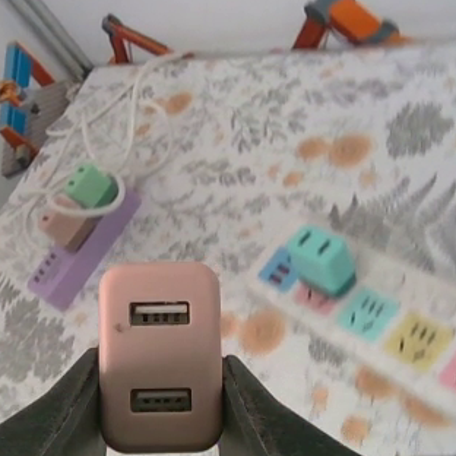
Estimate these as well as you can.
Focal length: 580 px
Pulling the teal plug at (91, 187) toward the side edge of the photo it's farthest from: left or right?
Right.
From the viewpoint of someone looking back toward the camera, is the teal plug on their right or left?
Right.
